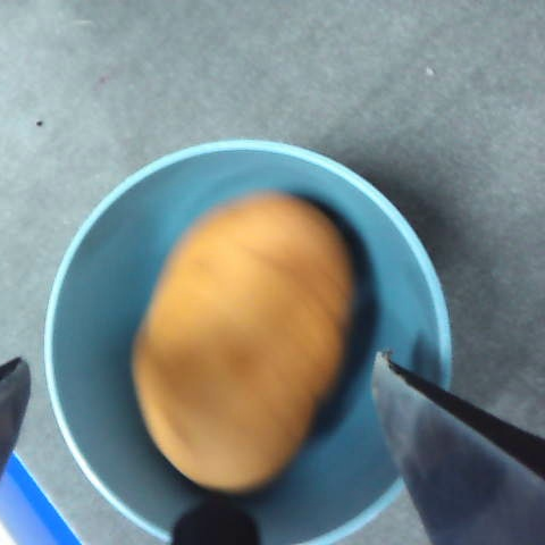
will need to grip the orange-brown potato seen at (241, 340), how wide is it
~6.6 cm
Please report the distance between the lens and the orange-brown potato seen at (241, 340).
~14.9 cm
